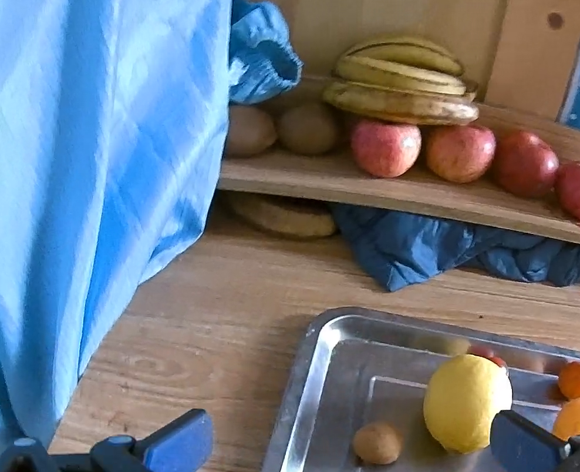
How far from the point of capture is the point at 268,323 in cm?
32.9

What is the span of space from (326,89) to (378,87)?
2.29 inches

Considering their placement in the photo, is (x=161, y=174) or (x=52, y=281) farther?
(x=161, y=174)

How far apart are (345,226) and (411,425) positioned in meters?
0.20

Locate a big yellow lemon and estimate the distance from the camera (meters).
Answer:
(466, 403), 0.217 meters

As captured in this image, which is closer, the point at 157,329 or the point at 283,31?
the point at 157,329

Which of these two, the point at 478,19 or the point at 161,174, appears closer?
the point at 161,174

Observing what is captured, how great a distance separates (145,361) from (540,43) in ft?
1.52

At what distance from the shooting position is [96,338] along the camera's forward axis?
0.951 feet

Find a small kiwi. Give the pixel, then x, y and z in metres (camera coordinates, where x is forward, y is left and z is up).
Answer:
(377, 442), at (0.222, -0.048, -0.116)

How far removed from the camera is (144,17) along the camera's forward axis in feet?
0.98

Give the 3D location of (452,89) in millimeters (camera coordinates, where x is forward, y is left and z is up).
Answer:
(376, -147, 144)

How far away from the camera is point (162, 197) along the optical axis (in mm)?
315

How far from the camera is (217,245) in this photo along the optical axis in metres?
0.41

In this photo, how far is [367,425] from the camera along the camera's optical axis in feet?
0.77

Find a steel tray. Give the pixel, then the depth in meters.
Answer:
(324, 347), 0.300 meters

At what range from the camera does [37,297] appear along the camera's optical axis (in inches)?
10.30

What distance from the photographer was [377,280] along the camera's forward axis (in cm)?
37.0

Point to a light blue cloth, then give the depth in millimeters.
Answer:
(43, 136), 242 millimeters

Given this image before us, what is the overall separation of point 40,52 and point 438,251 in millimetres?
355

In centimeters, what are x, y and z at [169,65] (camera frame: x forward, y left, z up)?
(32.7, 10.0, 14.0)
